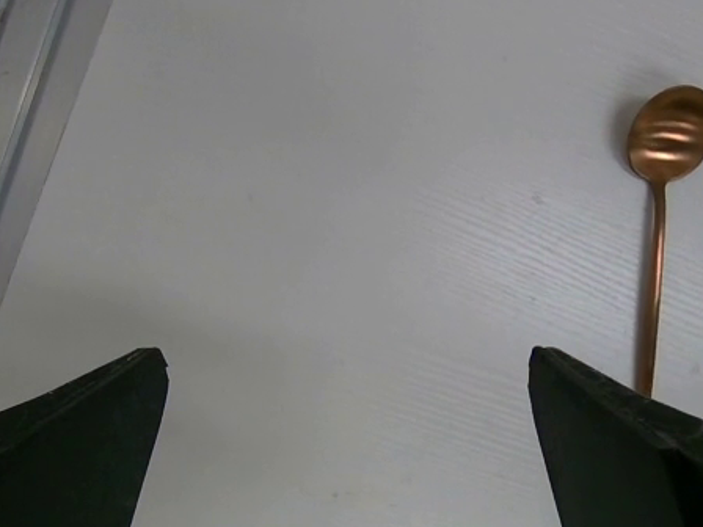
Pixel (606, 82) is how far from the camera? Report lengths in centimeters. Answer in JSON. Answer: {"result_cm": 33.4}
Quick one: depth of pixel (165, 140)? Report lengths in centimeters. Answer in JSON. Answer: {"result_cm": 32.4}
I'm wondering how far pixel (165, 140) is from pixel (606, 82). Report lengths in centimeters. Answer in JSON. Answer: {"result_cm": 23.8}
